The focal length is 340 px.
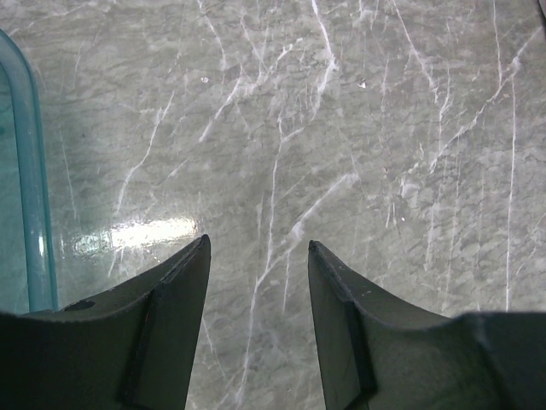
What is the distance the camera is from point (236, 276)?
1.034 feet

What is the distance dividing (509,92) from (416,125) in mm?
153

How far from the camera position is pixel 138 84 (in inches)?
12.82

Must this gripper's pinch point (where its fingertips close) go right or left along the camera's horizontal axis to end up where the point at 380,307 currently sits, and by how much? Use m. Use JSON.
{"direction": "right", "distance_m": 0.031}

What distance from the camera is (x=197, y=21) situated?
0.350 metres

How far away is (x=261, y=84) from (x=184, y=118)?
90mm

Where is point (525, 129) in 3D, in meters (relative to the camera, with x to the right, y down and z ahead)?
(0.324, -0.099, 0.422)

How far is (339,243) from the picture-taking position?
34.3 cm

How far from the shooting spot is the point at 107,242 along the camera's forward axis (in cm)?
29.6

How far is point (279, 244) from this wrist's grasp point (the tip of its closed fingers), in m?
0.181

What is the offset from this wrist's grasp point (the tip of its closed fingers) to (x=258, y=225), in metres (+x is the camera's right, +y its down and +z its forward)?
(-0.007, 0.000, 0.179)

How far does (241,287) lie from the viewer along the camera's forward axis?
0.314 meters

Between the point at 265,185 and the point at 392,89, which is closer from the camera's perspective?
the point at 265,185

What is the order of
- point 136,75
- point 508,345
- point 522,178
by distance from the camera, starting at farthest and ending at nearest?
point 522,178
point 136,75
point 508,345

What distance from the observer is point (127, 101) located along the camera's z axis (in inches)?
12.62

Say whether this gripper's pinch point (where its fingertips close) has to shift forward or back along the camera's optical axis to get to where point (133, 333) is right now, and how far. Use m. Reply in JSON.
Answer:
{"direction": "back", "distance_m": 0.079}

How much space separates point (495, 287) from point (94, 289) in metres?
0.416

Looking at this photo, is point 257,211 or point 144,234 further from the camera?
point 257,211

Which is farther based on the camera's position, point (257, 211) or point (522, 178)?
point (522, 178)

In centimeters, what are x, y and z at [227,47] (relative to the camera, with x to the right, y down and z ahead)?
(-4.7, -16.9, 35.2)

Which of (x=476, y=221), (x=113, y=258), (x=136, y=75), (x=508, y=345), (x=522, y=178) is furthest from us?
(x=522, y=178)

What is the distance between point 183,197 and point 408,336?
29.3 centimetres

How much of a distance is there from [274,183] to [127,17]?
22.4 cm

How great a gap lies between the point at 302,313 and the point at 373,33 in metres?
0.332

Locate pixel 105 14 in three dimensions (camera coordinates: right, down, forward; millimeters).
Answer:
(-166, -193, 330)

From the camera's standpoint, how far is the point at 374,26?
1.307 feet

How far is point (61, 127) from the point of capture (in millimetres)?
303
